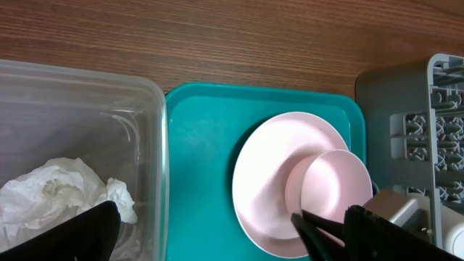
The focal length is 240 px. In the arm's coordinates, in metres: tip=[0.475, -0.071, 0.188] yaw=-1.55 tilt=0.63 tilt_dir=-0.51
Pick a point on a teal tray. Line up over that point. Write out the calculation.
Teal tray: pixel (216, 112)
Spot straight below the gripper: (175, 171)
Gap right in the picture ≈ 0.049 m
Gap up in the picture ≈ 0.073 m
Picture right, in the arm's axes = (cos(yaw), sin(yaw)) = (cos(-1.55), sin(-1.55)) = (0.021, -1.000)
Picture up, in the arm's axes = (-sin(yaw), cos(yaw)) = (1.000, 0.021)
Move = gap right · picture right + gap up · picture up = 0.049 · (0.021, -1.000) + 0.073 · (1.000, 0.021) = (0.074, -0.047) m
Goal = tip + move = (0.475, -0.071) + (0.074, -0.047) = (0.549, -0.118) m
Distance to move = √(0.074² + (-0.047)²) = 0.088 m
Lined up before moving (within 0.02 m)? 0.088 ≥ 0.02, so no
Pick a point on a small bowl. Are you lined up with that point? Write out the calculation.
Small bowl: pixel (329, 185)
Spot straight below the gripper: (175, 171)
Gap right in the picture ≈ 0.216 m
Gap up in the picture ≈ -0.024 m
Picture right, in the arm's axes = (cos(yaw), sin(yaw)) = (cos(-1.55), sin(-1.55)) = (0.021, -1.000)
Picture up, in the arm's axes = (-sin(yaw), cos(yaw)) = (1.000, 0.021)
Move = gap right · picture right + gap up · picture up = 0.216 · (0.021, -1.000) + (-0.024) · (1.000, 0.021) = (-0.019, -0.217) m
Goal = tip + move = (0.475, -0.071) + (-0.019, -0.217) = (0.456, -0.288) m
Distance to move = √((-0.019)² + (-0.217)²) = 0.218 m
Lined up (within 0.02 m)? 0.218 ≥ 0.02, so no
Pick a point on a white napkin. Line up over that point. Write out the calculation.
White napkin: pixel (51, 194)
Spot straight below the gripper: (175, 171)
Gap right in the picture ≈ -0.105 m
Gap up in the picture ≈ -0.012 m
Picture right, in the arm's axes = (cos(yaw), sin(yaw)) = (cos(-1.55), sin(-1.55)) = (0.021, -1.000)
Picture up, in the arm's axes = (-sin(yaw), cos(yaw)) = (1.000, 0.021)
Move = gap right · picture right + gap up · picture up = -0.105 · (0.021, -1.000) + (-0.012) · (1.000, 0.021) = (-0.014, 0.105) m
Goal = tip + move = (0.475, -0.071) + (-0.014, 0.105) = (0.461, 0.034) m
Distance to move = √((-0.014)² + 0.105²) = 0.106 m
Lined up before moving (within 0.02 m)? 0.106 ≥ 0.02, so no
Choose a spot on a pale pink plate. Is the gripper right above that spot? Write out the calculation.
Pale pink plate: pixel (295, 136)
Spot straight below the gripper: (175, 171)
Gap right in the picture ≈ 0.161 m
Gap up in the picture ≈ 0.045 m
Picture right, in the arm's axes = (cos(yaw), sin(yaw)) = (cos(-1.55), sin(-1.55)) = (0.021, -1.000)
Picture up, in the arm's axes = (-sin(yaw), cos(yaw)) = (1.000, 0.021)
Move = gap right · picture right + gap up · picture up = 0.161 · (0.021, -1.000) + 0.045 · (1.000, 0.021) = (0.048, -0.160) m
Goal = tip + move = (0.475, -0.071) + (0.048, -0.160) = (0.523, -0.231) m
Distance to move = √(0.048² + (-0.160)²) = 0.167 m
Lined up (within 0.02 m)? 0.167 ≥ 0.02, so no
